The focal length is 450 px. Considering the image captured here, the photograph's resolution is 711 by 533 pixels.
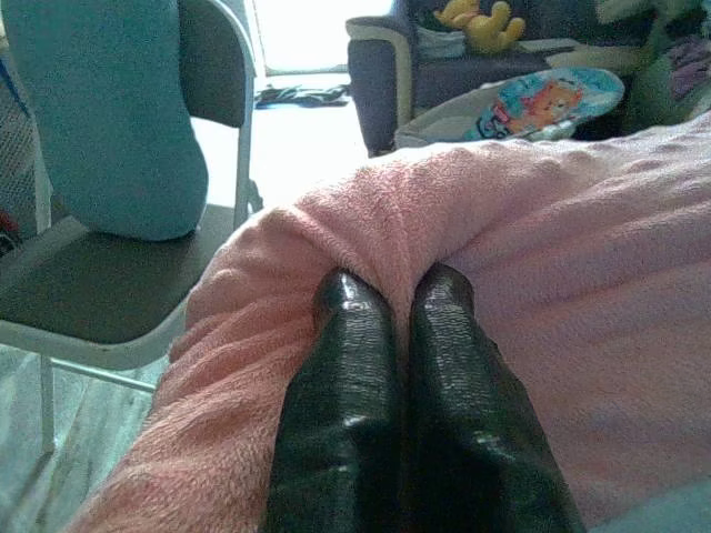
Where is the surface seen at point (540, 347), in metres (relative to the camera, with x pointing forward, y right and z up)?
(0.099, 0.040, -0.017)

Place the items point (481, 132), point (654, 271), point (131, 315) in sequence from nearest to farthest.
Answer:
point (654, 271) < point (131, 315) < point (481, 132)

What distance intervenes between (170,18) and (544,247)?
68.3 cm

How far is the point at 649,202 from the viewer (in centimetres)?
11.0

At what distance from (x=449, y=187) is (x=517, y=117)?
4.474 ft

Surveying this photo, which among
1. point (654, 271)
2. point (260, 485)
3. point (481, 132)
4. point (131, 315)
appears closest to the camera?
point (260, 485)

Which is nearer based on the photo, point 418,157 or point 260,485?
point 260,485

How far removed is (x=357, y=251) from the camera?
93 mm

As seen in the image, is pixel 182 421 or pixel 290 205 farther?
pixel 290 205

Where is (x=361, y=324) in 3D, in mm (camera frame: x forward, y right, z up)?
(73, 0, -9)

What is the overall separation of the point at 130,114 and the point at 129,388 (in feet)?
1.993

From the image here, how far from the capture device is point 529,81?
1.346m

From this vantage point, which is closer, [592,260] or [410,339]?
[410,339]

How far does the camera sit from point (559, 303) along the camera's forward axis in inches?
4.07

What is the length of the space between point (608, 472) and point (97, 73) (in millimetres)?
740

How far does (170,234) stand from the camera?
2.351 feet

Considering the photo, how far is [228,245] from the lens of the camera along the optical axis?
0.127m

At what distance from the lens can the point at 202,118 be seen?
2.175ft

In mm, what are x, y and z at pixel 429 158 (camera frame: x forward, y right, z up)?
(113, 18, 27)

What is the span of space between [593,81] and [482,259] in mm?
1389

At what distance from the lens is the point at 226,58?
0.631m

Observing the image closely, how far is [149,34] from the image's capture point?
60.4 cm

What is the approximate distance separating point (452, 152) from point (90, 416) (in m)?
1.049
